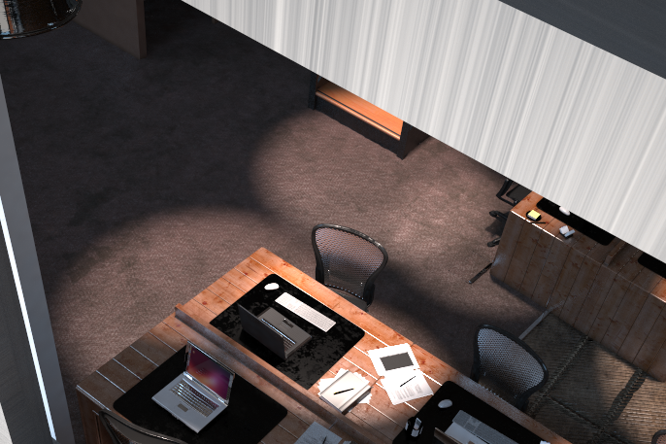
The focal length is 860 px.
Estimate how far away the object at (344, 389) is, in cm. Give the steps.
Edge pixels: (359, 375), (331, 405)
True size ~ 26.1 cm
Size in pixels = sqrt((359 - 331)**2 + (405 - 375)**2) = 41 px
Depth = focal length * true size / size in pixels = 860 * 26.1 / 41 = 547.5 cm
